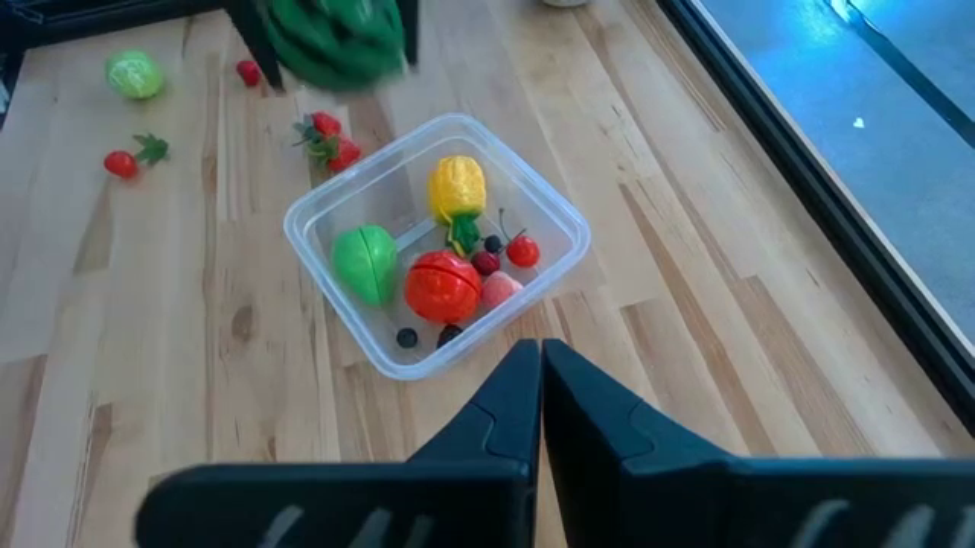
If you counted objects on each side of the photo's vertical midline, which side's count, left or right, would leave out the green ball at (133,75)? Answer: Right.
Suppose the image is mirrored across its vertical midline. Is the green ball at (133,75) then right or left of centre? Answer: Right.
